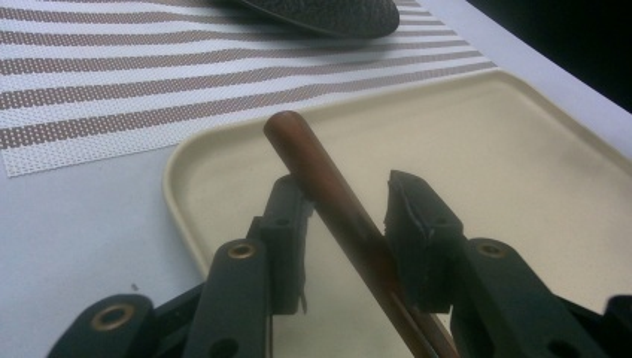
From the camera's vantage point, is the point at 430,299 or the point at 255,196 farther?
the point at 255,196

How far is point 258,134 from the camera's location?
166 millimetres

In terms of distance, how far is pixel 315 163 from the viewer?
87 mm

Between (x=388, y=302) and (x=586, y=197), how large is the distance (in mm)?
252

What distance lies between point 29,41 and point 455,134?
10.44 inches

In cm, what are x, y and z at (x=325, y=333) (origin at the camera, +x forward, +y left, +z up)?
(11.8, -0.4, -5.7)

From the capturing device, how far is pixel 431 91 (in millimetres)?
264

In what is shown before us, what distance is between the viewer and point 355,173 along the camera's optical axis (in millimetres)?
178

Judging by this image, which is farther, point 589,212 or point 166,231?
point 589,212

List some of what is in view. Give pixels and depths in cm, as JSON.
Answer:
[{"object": "handle", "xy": [336, 202], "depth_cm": 8.7}]

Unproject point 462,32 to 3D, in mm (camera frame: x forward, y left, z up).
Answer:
(429, -198, 196)

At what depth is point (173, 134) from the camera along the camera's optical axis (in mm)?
156

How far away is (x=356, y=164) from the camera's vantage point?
18.2cm

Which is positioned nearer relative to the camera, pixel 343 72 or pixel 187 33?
pixel 187 33

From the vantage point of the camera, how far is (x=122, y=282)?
0.357 ft

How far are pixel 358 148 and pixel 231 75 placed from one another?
91mm

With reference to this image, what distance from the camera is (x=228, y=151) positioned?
0.155 meters

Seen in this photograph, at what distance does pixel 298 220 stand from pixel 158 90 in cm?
13.5
